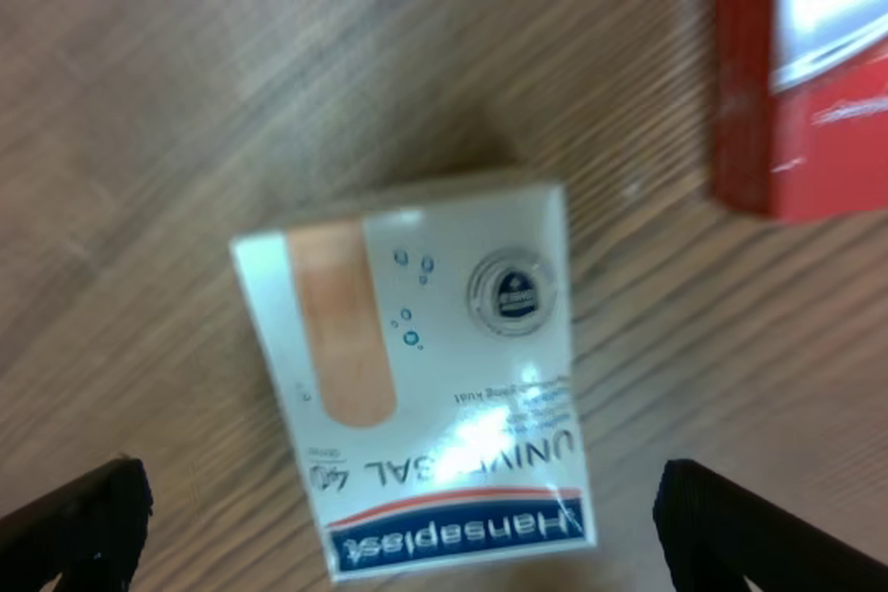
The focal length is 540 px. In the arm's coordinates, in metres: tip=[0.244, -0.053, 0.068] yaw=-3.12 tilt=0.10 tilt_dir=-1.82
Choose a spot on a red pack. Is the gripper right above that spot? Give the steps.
Red pack: at (821, 58)
Going straight down, the gripper lands at: (390, 380)
Gap right in the image ~ 0.098 m
Gap up in the image ~ 0.076 m
Image right, in the arm's axes = (cos(yaw), sin(yaw)) = (cos(-3.12), sin(-3.12)) = (-1.000, -0.022)
Image up, in the arm's axes = (-sin(yaw), cos(yaw)) = (0.022, -1.000)
Move = gap right * image right + gap up * image up = 0.098 * (-1.000, -0.022) + 0.076 * (0.022, -1.000) = (-0.096, -0.078) m
Goal = tip + move = (0.244, -0.053) + (-0.096, -0.078) = (0.148, -0.131) m
Distance to move = sqrt((-0.096)**2 + (-0.078)**2) = 0.124 m
Lined up (within 0.02 m)? 0.124 >= 0.02, so no
